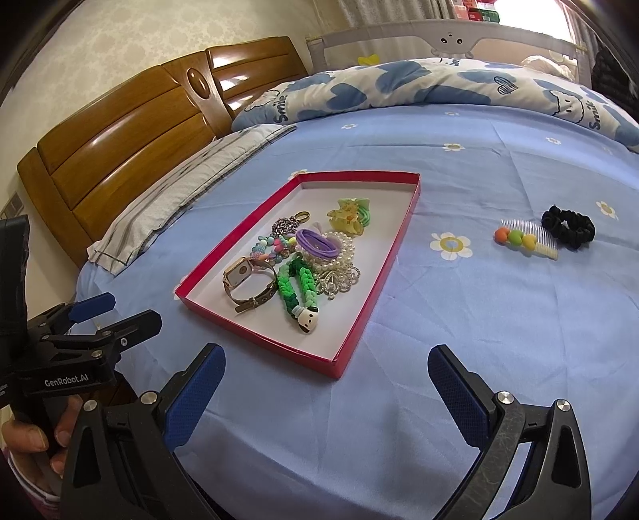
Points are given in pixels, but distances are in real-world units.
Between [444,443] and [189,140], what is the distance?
1.205 metres

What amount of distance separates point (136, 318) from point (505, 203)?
41.2 cm

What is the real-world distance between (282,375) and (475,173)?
1.288ft

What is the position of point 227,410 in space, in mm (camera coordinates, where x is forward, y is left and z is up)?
(167, 79, -110)

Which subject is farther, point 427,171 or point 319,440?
point 427,171

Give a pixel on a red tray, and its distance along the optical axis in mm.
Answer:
(372,296), 191 mm

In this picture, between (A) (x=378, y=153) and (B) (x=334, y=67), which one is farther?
(B) (x=334, y=67)

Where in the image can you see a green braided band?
(296, 286)

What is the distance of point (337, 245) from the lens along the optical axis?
25.4 centimetres

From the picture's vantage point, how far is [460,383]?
0.251ft

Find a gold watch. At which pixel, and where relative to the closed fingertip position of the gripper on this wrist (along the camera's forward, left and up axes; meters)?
(250, 282), offset (0.143, 0.086, 0.028)

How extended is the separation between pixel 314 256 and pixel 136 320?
0.173 m

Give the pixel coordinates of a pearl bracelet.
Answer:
(332, 252)

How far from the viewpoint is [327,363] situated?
153 mm

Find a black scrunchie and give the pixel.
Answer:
(567, 226)

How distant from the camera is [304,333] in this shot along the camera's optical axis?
0.206 metres

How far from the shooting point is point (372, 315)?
202 millimetres

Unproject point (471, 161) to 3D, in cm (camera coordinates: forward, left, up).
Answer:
(34.7, -26.1, 20.1)

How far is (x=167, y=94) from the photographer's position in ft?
2.251

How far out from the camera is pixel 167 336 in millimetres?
243

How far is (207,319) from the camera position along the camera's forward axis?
0.243 metres

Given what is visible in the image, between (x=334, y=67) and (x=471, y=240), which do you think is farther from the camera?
(x=334, y=67)
